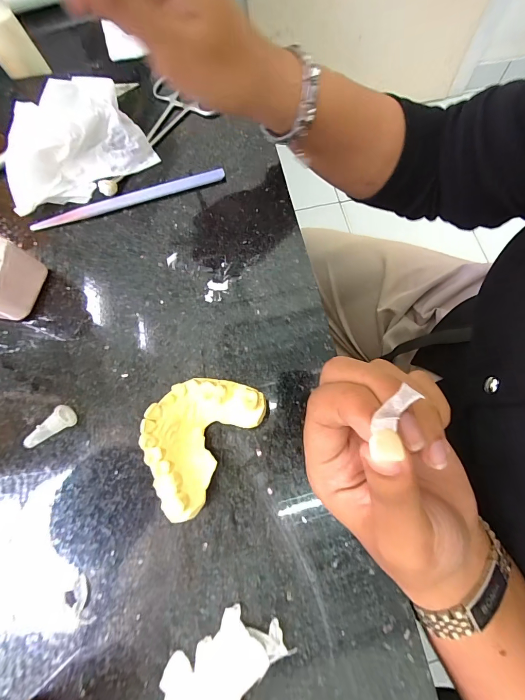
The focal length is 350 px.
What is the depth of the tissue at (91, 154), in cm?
24.5
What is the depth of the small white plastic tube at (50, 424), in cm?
19.4
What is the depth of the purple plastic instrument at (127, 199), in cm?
25.6
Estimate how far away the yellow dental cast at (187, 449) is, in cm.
18.8
